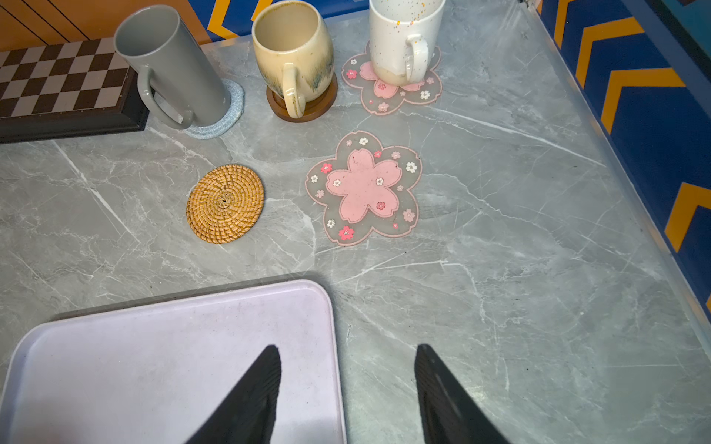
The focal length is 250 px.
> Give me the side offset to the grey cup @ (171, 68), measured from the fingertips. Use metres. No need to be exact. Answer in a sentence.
The horizontal offset in the image from the tool tip to the grey cup @ (171, 68) is 0.21 m to the left.
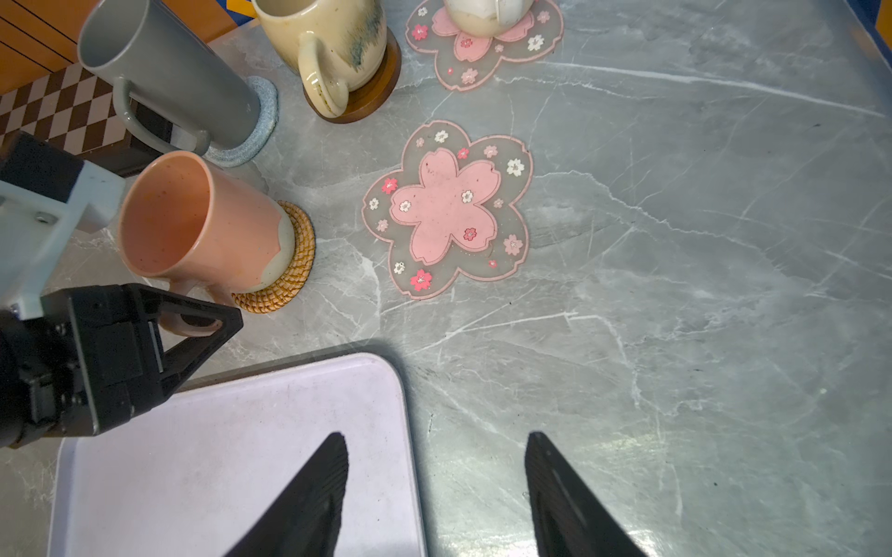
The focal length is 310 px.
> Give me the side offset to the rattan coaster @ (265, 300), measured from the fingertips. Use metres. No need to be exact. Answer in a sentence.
The horizontal offset in the image from the tool tip to the rattan coaster @ (265, 300) is 0.17 m to the left.
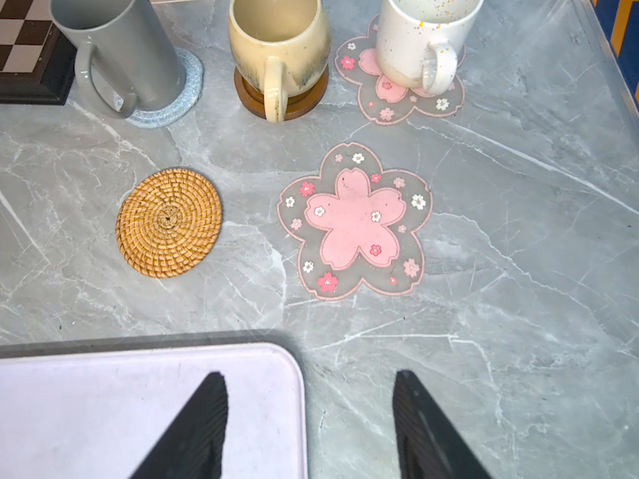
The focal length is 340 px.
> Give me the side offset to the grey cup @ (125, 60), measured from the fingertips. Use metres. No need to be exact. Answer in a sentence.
The horizontal offset in the image from the tool tip to the grey cup @ (125, 60) is 0.18 m to the left.
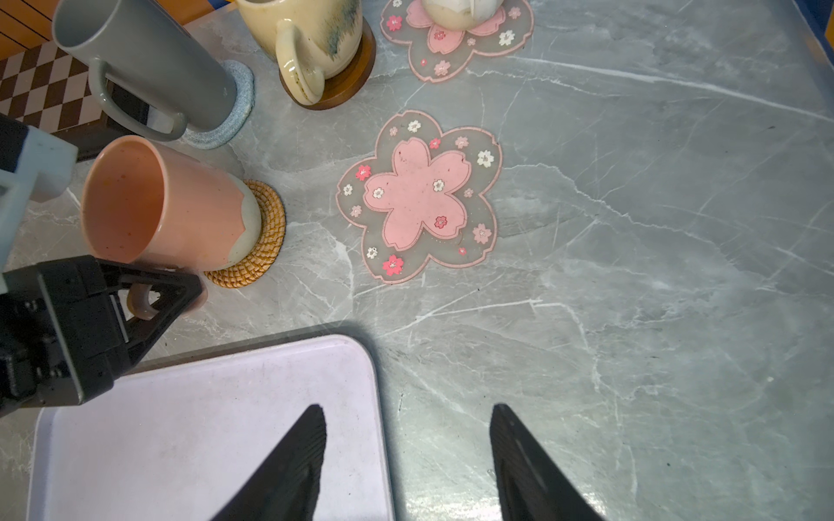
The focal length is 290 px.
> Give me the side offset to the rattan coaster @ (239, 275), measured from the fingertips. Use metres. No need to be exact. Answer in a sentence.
The horizontal offset in the image from the tool tip to the rattan coaster @ (239, 275) is 0.17 m to the left.
